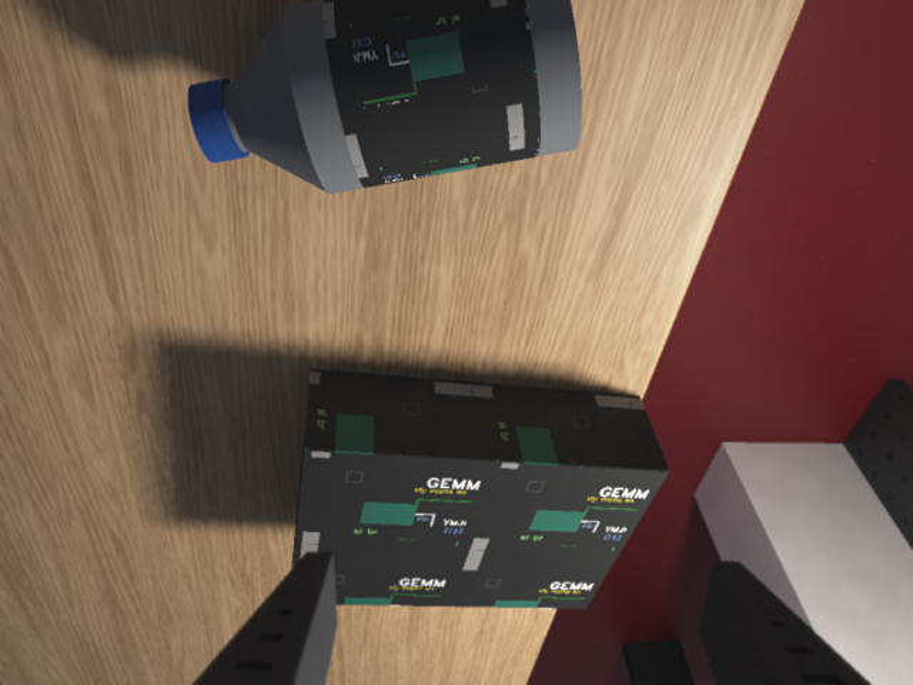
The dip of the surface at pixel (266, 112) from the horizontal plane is 43 degrees.
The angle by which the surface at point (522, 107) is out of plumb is 88 degrees.
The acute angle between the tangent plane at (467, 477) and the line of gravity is 90 degrees.
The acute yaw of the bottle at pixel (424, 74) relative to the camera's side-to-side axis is 8 degrees.
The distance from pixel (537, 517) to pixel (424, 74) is 0.275 m.
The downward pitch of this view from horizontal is 49 degrees.
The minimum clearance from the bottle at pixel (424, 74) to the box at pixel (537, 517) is 0.140 m.
